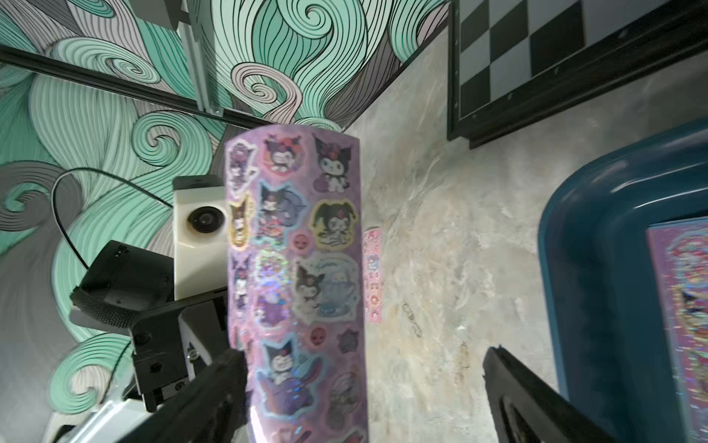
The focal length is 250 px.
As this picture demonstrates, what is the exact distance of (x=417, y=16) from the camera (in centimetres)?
42.7

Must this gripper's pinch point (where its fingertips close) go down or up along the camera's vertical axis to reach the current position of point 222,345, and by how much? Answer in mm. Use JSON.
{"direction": "down", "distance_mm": 20}

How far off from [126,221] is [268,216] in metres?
0.807

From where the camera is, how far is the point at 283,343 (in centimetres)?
9.9

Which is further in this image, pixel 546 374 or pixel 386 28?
pixel 386 28

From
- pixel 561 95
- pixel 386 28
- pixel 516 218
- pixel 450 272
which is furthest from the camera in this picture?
pixel 386 28

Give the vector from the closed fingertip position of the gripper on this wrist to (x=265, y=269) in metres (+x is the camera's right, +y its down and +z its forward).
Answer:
(-0.039, -0.031, 0.006)

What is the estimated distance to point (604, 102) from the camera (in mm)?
199

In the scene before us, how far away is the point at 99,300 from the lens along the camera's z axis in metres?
0.204

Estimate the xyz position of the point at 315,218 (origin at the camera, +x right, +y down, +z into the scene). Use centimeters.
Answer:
(-1.9, 0.0, 10.3)

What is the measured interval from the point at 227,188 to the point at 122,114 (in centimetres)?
83.7

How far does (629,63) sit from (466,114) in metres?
0.122

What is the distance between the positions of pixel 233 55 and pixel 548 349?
71.3 centimetres

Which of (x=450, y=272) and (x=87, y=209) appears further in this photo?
(x=87, y=209)

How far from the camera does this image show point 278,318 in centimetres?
10.0

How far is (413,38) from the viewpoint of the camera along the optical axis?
18.42 inches

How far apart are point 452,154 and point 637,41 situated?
0.597ft

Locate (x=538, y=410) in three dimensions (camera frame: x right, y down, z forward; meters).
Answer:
(0.049, 0.050, 0.069)

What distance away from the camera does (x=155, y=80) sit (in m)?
0.641

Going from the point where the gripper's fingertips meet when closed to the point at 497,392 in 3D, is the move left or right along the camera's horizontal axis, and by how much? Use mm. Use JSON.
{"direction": "right", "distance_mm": 50}

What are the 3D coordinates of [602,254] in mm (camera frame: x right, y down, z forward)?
(174, 24, 178)

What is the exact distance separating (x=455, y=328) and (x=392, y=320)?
0.436ft

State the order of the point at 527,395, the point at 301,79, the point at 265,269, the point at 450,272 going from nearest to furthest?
the point at 527,395 → the point at 265,269 → the point at 450,272 → the point at 301,79

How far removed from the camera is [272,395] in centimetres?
9.9

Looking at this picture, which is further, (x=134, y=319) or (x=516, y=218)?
(x=516, y=218)

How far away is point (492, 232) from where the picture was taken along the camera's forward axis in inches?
10.74

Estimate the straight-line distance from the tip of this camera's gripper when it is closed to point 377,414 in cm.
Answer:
42.8
